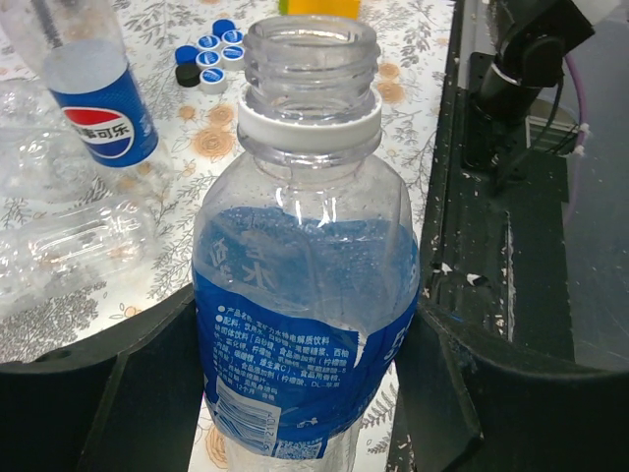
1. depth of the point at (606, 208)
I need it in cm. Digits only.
40.2
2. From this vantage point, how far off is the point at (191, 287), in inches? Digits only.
5.1
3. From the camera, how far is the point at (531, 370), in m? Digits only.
0.064
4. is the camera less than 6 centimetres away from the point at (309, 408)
nope
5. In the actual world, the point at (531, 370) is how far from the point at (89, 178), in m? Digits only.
0.400
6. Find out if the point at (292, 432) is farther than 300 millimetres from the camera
nope
